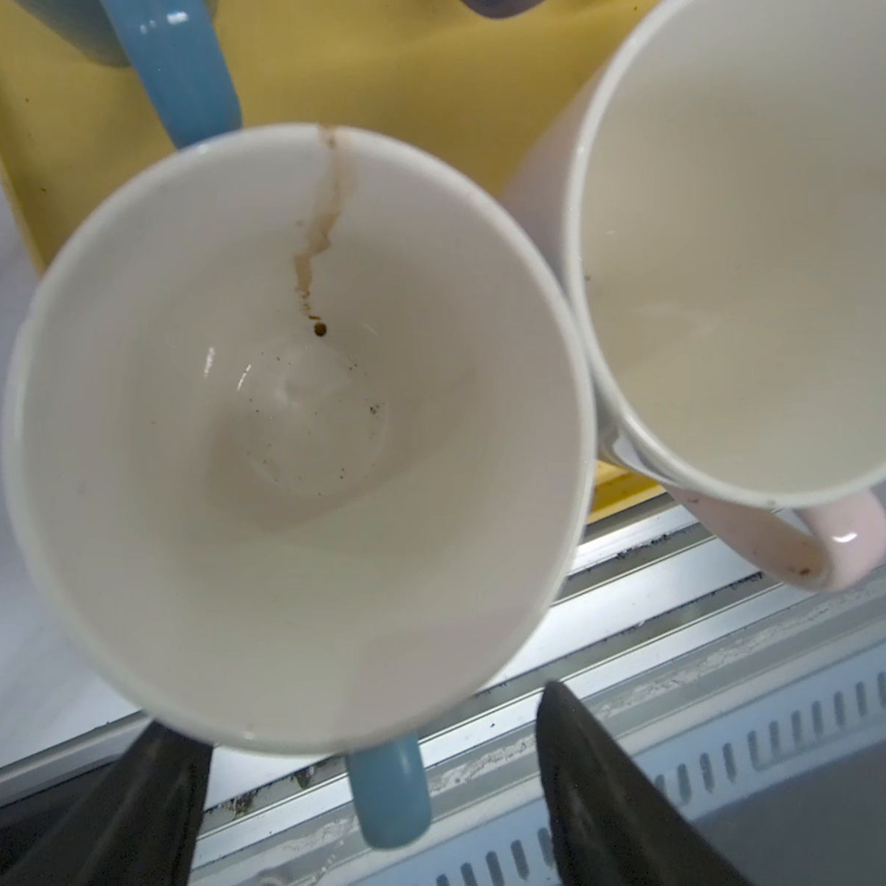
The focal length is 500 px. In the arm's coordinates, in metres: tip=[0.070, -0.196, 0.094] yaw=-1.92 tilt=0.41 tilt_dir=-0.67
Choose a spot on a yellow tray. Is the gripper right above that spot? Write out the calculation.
Yellow tray: at (434, 75)
Spot straight below the gripper: (371, 719)
Error right in the image ≈ 0.033 m
Error up in the image ≈ 0.157 m
Image right, in the arm's axes = (cos(yaw), sin(yaw)) = (cos(-1.92), sin(-1.92)) = (-0.342, -0.940)
Image up, in the arm's axes = (-sin(yaw), cos(yaw)) = (0.940, -0.342)
Move = error right × image right + error up × image up = 0.033 × (-0.342, -0.940) + 0.157 × (0.940, -0.342) = (0.136, -0.085) m
Goal = tip + move = (0.070, -0.196) + (0.136, -0.085) = (0.206, -0.281) m
Length of the move = √(0.136² + (-0.085)²) = 0.160 m
Lined up (within 0.02 m)? 0.160 ≥ 0.02, so no
